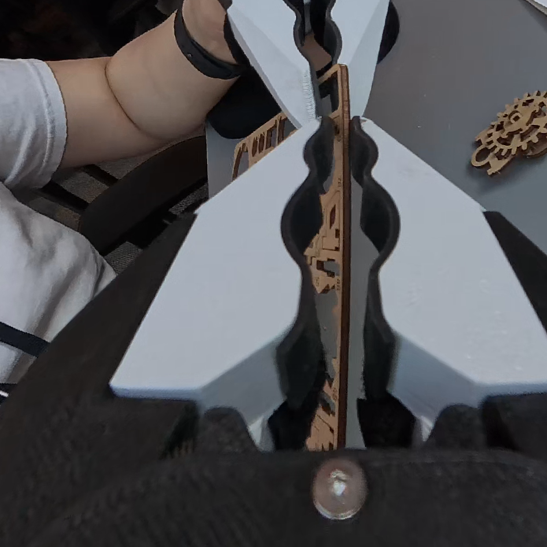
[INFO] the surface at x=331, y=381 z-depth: 6 inches
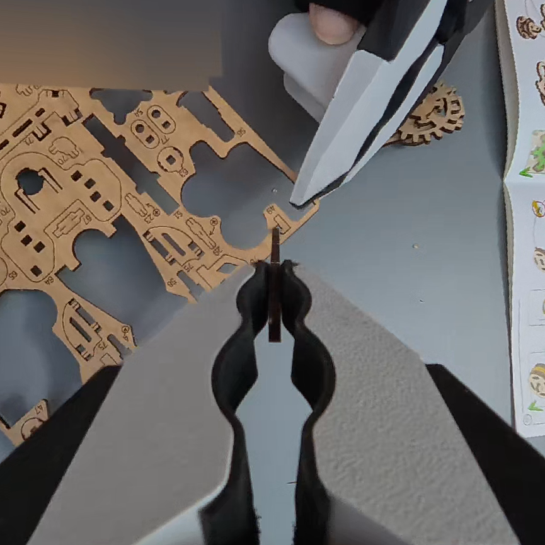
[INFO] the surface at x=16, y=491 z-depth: 3 inches
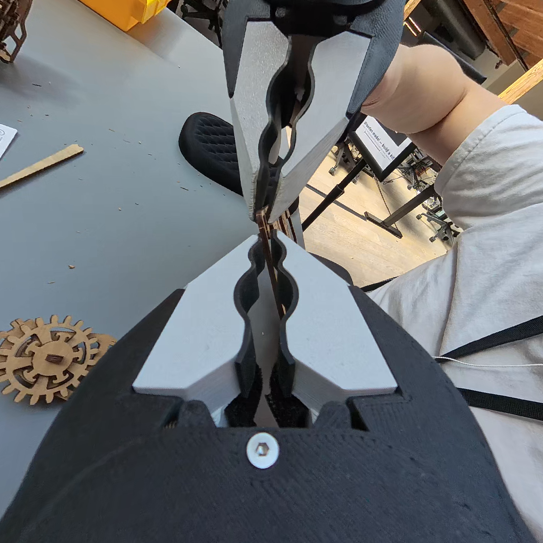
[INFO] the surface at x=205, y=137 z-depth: 13 inches
